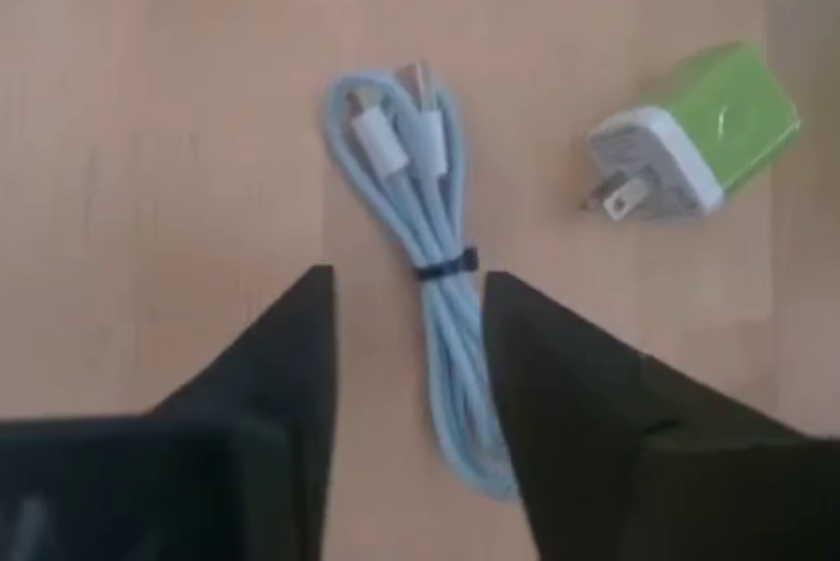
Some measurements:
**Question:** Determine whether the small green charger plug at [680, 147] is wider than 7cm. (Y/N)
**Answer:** N

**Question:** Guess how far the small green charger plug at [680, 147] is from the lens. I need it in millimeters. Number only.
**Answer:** 160

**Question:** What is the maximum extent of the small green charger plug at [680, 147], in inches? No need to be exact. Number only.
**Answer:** 2

